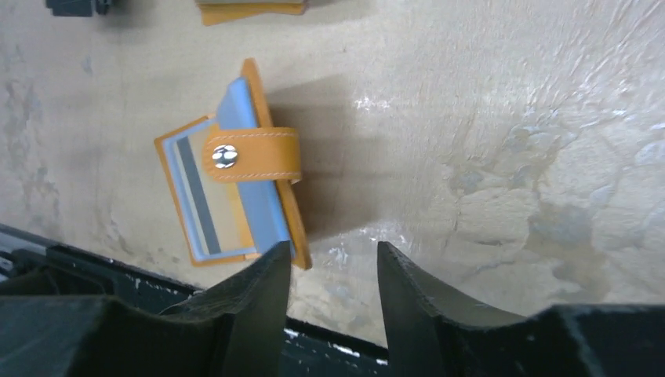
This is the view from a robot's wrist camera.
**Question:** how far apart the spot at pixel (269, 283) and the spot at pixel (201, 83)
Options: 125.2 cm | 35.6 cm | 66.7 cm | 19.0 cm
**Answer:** 19.0 cm

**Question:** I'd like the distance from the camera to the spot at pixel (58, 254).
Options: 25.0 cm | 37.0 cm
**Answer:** 37.0 cm

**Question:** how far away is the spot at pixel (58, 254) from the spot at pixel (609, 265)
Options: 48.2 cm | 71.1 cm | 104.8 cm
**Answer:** 48.2 cm

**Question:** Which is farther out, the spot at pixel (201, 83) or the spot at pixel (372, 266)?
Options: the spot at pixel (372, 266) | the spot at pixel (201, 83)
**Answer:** the spot at pixel (201, 83)

